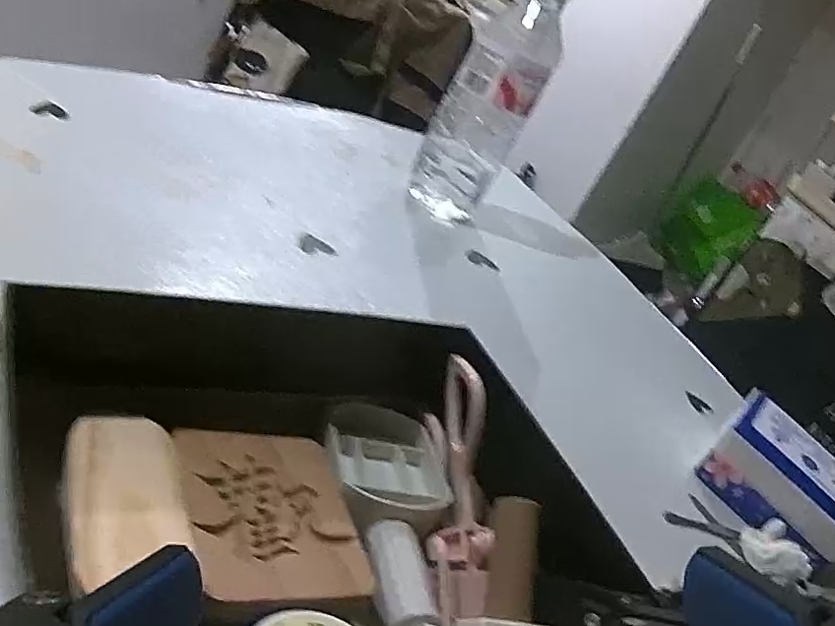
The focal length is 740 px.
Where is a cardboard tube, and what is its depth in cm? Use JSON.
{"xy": [514, 550], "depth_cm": 25.2}
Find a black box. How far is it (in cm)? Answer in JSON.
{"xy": [248, 317], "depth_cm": 25.8}
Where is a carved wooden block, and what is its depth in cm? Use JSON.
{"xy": [268, 511], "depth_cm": 24.7}
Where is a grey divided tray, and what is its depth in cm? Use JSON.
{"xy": [391, 462], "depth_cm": 29.9}
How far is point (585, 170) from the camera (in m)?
1.835
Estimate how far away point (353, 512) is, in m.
0.271
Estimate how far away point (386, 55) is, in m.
1.187
